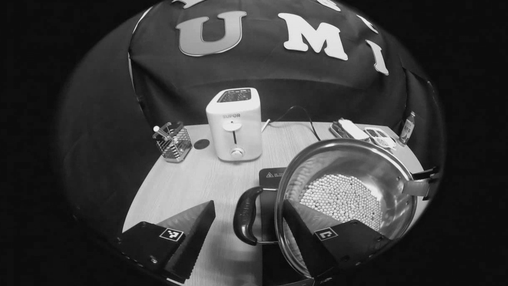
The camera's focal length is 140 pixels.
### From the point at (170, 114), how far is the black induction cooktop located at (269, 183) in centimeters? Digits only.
56.2

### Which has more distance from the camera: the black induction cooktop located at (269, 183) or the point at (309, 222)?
black induction cooktop located at (269, 183)

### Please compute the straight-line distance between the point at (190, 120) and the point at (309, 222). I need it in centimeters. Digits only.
59.3

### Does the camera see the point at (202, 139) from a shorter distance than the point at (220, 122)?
No

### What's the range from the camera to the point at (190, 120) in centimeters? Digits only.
54.0

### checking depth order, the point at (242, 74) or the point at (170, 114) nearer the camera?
point at (242, 74)

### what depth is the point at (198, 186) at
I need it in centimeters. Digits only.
26.0

